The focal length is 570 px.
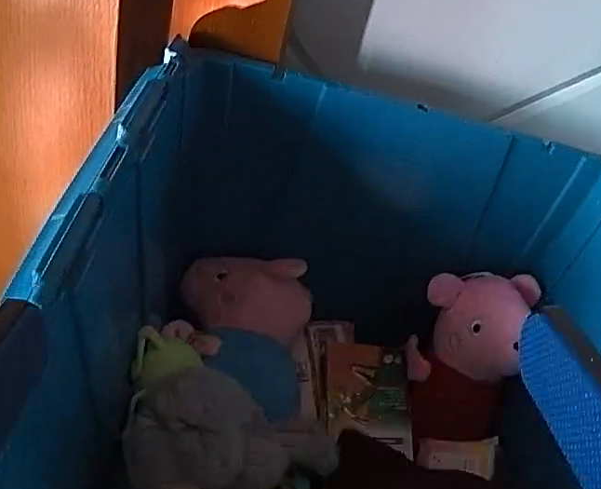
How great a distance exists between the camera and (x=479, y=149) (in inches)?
17.89

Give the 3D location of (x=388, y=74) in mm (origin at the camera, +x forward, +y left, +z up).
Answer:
(549, -89, 167)

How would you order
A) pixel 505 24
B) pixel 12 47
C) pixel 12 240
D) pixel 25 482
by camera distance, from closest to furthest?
pixel 25 482
pixel 12 47
pixel 505 24
pixel 12 240

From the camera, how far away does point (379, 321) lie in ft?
1.919

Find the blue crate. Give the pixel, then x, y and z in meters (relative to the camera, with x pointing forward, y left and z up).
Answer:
(355, 183), at (0.487, -0.047, 0.051)

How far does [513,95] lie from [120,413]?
46.8 cm

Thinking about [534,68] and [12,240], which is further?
[12,240]

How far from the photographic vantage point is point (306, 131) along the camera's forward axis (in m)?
0.459

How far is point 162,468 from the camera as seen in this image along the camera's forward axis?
342 millimetres

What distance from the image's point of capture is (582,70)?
51.3 centimetres

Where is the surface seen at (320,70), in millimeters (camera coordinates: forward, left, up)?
(556, -21, 174)

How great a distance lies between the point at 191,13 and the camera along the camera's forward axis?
1.364 feet

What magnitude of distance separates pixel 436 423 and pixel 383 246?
17.4 centimetres

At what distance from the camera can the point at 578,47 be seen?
497mm

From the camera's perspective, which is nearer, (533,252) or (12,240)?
(533,252)

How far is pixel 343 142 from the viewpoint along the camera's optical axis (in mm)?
463

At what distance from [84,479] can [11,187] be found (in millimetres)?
322

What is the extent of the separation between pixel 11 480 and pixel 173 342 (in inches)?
8.74
